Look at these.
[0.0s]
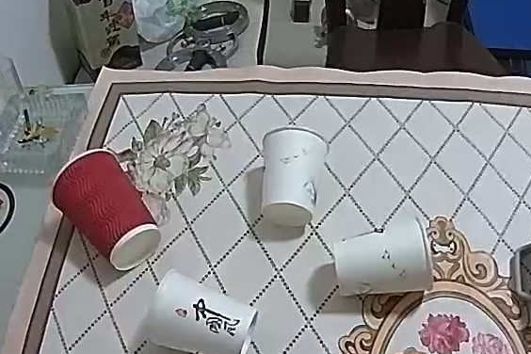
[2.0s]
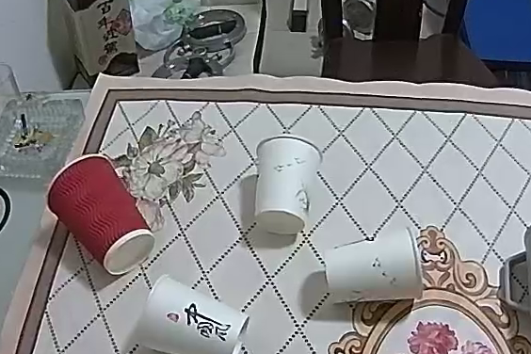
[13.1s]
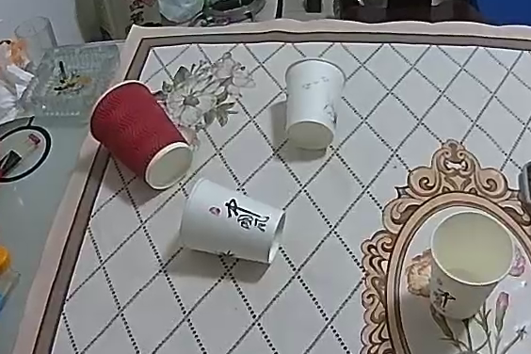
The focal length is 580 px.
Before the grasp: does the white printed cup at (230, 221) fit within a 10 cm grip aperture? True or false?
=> true
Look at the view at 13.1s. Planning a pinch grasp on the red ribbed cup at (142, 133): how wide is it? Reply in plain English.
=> The red ribbed cup at (142, 133) is roughly 7.7 cm across.
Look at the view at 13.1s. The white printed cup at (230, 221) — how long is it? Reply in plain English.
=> The actual length of the white printed cup at (230, 221) is close to 9.6 cm.
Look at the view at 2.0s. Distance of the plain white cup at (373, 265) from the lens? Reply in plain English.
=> The camera depth at the plain white cup at (373, 265) is 52.8 cm.
